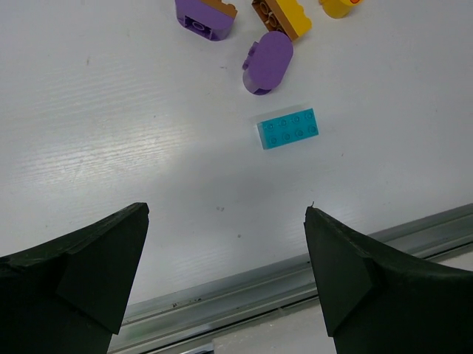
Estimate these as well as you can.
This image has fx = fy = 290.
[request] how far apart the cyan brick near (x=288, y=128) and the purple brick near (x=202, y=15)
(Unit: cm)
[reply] about 14.6cm
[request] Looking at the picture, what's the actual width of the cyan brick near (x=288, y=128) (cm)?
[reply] about 3.0cm
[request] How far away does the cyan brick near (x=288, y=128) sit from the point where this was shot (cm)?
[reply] about 32.5cm
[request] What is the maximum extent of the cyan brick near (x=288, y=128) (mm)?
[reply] about 66mm
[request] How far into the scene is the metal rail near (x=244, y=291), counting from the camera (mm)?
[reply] about 359mm
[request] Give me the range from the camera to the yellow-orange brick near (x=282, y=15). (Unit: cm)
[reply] about 30.2cm
